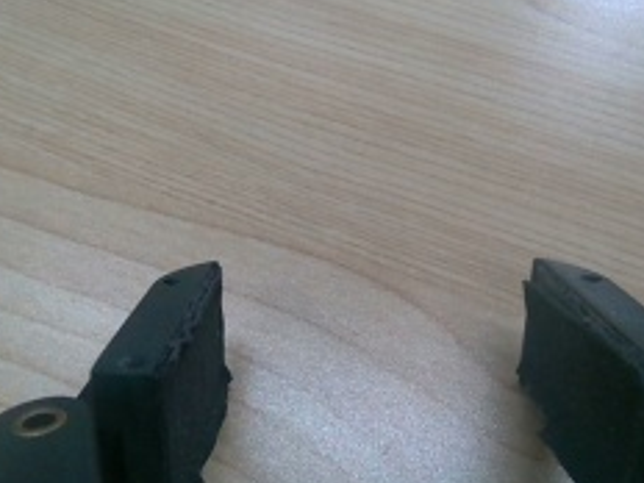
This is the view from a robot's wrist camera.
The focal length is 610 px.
Of the spot at (495, 137) and the spot at (570, 348), the one in front from the camera's view is the spot at (570, 348).
In camera coordinates, the spot at (376, 390) has a depth of 10.8 cm.
Out of the spot at (495, 12) and the spot at (520, 184), closest to the camera is the spot at (520, 184).
From where the picture was taken, the spot at (68, 131) is about 14.3 cm away.
The spot at (129, 248) sits 12.5 cm from the camera.
